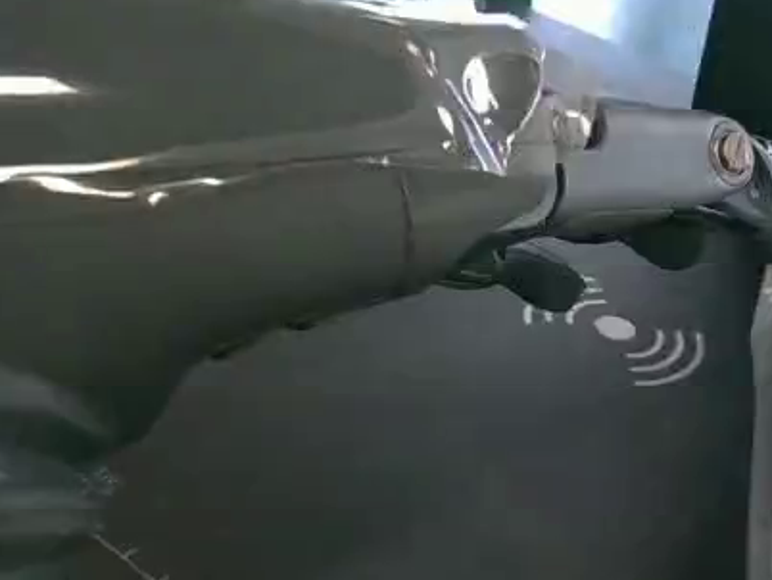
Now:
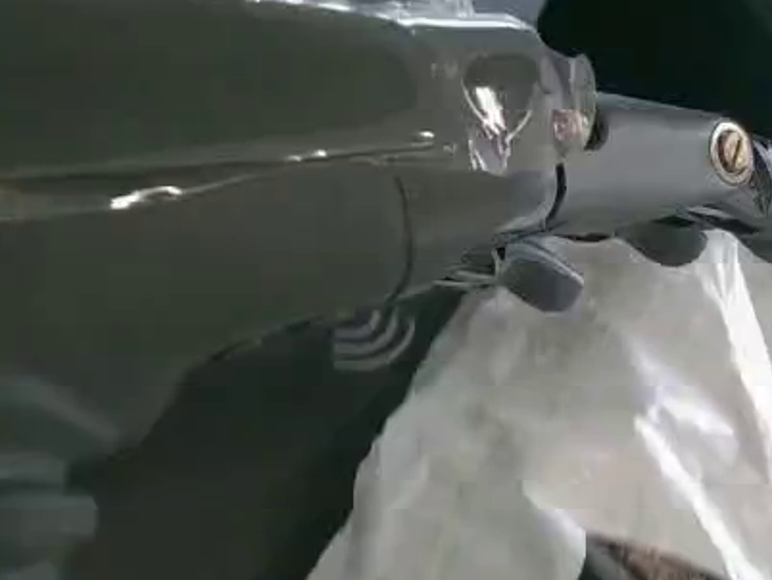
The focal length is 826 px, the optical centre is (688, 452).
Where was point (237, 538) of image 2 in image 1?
[612, 567]
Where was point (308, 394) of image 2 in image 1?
[625, 415]
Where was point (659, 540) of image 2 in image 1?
out of view
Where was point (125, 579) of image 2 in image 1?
out of view
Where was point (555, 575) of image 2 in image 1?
out of view
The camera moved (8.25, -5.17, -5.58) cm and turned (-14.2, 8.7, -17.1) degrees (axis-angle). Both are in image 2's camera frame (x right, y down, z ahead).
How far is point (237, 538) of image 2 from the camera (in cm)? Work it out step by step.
In image 1: (612, 567)
Lens distortion: small
Corrected for the turn = (612, 567) rotated by (14.2, -8.7, 17.1) degrees = (483, 317)
Shift in x = 483 - 237 = 246 px
Pixels from centre = 483 - 688 = -205 px
Depth = (focal length × move right - pixels from centre × move ahead) / shift = (826 × 8.25 - (-205) × (-5.58)) / 246 = (6814.5 - 1143.9) / 246 = 5670.6 / 246 = 23.1 cm
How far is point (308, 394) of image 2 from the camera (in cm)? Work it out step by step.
In image 1: (625, 415)
Lens distortion: small
Corrected for the turn = (625, 415) rotated by (14.2, -8.7, 17.1) degrees = (538, 165)
Shift in x = 538 - 308 = 230 px
Pixels from centre = 538 - 688 = -150 px
Depth = (focal length × move right - pixels from centre × move ahead) / shift = (826 × 8.25 - (-150) × (-5.58)) / 230 = (6814.5 - 837) / 230 = 5977.5 / 230 = 26.0 cm
